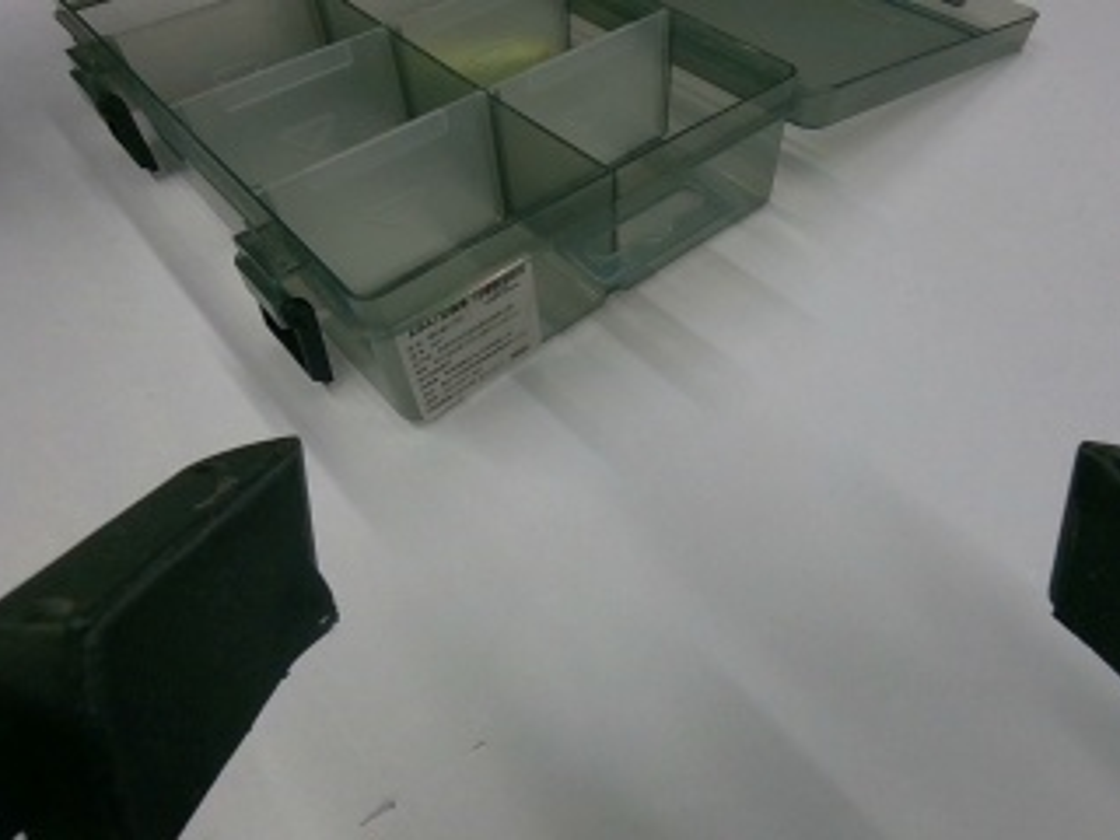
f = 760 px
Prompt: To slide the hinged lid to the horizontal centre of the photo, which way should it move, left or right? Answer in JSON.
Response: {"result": "left"}

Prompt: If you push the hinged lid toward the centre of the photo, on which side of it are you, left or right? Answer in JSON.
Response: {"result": "right"}

